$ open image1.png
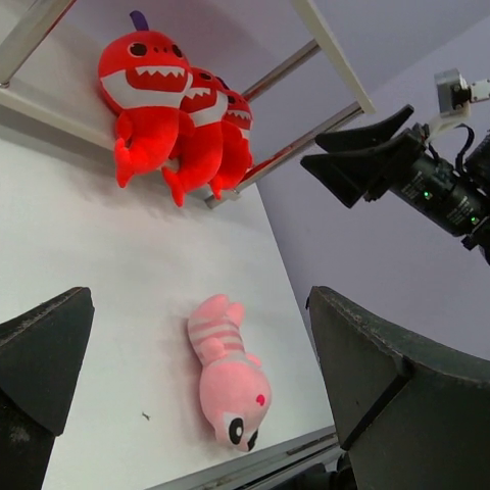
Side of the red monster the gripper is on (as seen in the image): right
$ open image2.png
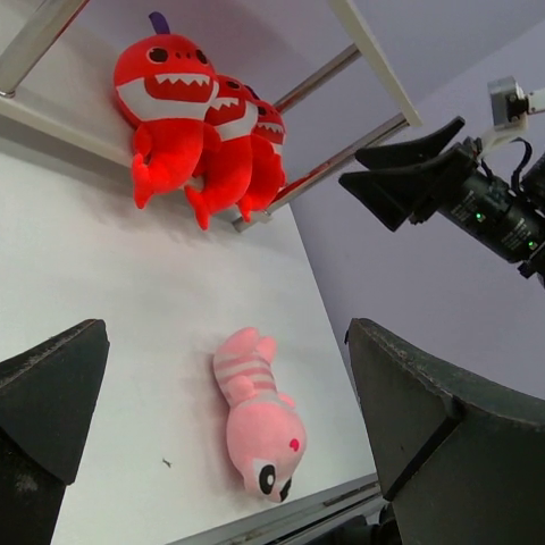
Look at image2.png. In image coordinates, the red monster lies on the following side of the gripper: left.
